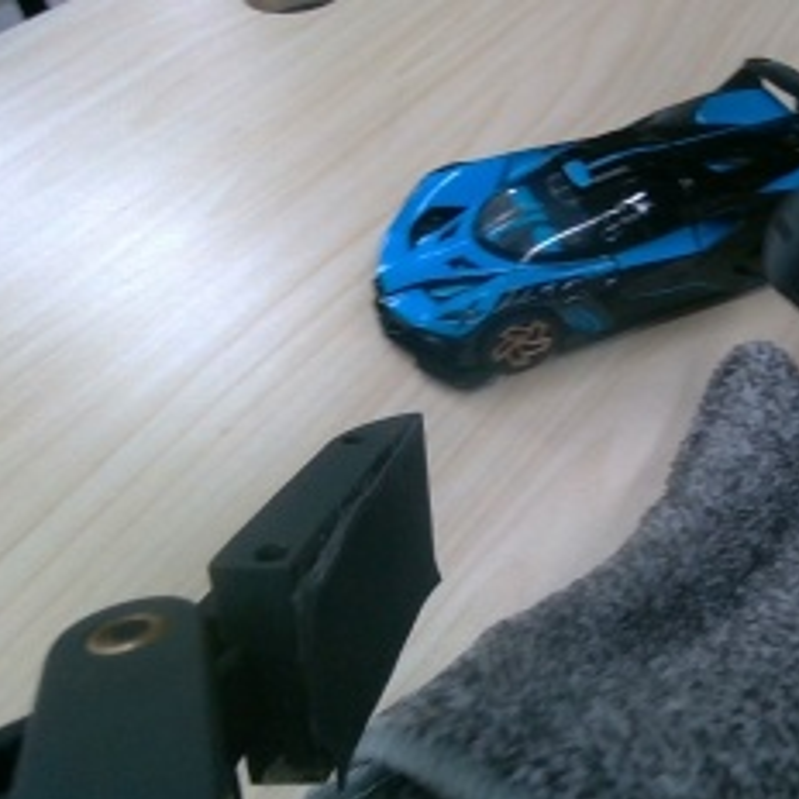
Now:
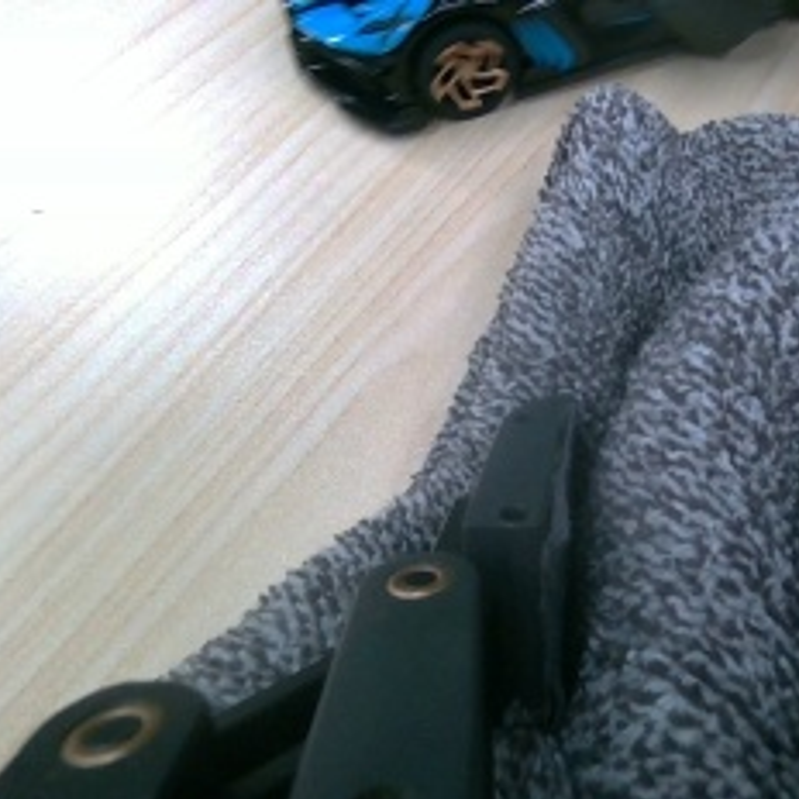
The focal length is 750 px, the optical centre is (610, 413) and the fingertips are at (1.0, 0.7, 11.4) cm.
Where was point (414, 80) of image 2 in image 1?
[480, 351]
